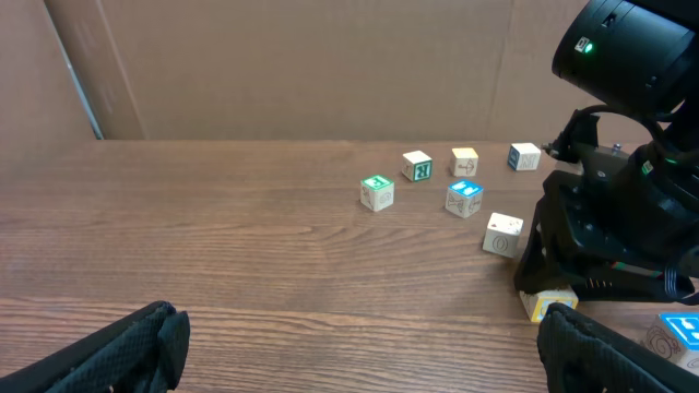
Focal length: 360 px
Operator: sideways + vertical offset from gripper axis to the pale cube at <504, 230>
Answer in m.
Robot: right: 0.148 metres, down: 0.107 metres
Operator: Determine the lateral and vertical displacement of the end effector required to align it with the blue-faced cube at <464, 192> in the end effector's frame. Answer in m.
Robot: right: 0.129 metres, down: 0.100 metres
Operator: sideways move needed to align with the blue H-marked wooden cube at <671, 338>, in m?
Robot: right: 0.221 metres
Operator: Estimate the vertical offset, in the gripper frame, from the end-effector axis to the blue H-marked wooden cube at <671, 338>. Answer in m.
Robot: down: 0.122 metres
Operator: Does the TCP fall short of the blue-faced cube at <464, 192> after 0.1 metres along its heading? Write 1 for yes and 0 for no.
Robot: 1
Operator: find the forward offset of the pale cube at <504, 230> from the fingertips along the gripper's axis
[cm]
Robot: 22.3 centimetres
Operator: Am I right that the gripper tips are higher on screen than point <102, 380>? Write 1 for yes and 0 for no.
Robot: 1
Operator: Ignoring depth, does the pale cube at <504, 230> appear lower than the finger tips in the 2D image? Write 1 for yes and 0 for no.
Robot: 0
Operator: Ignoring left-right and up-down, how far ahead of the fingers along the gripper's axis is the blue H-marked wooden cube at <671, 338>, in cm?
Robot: 10.5 centimetres
